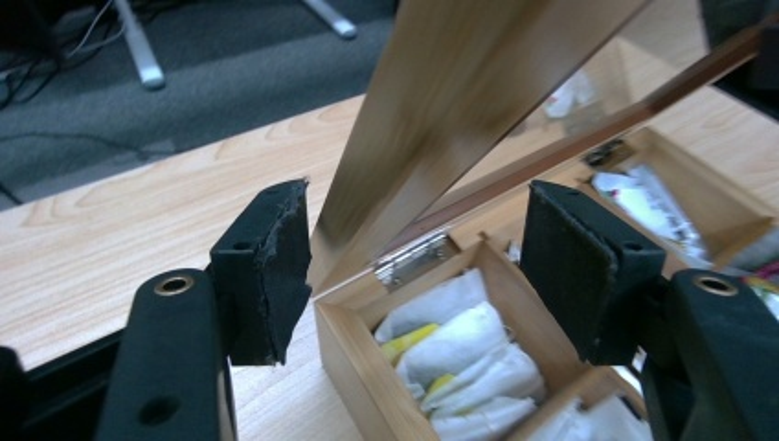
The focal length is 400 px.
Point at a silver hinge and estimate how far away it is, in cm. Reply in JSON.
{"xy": [412, 261], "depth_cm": 17.3}
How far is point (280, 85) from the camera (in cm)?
145.0
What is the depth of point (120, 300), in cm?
22.3
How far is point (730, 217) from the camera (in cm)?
21.7
